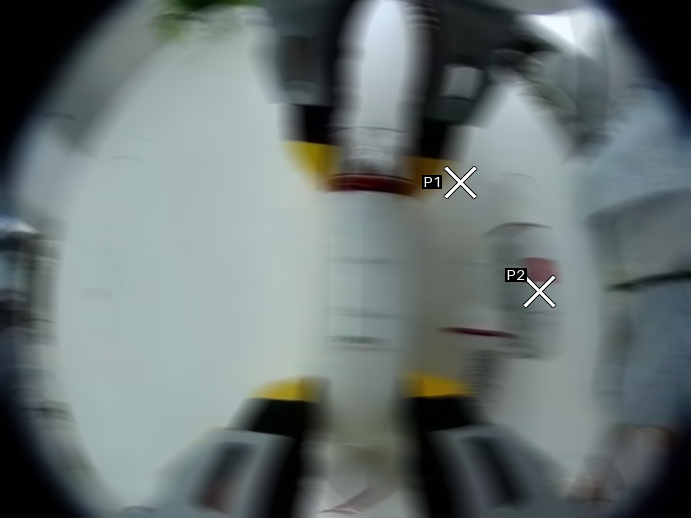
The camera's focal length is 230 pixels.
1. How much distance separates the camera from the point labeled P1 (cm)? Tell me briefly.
Somewhere near 15.1 cm.
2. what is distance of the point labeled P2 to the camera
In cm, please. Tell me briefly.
About 10.3 cm from the camera.
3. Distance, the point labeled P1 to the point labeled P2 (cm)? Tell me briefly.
About 9.8 cm apart.
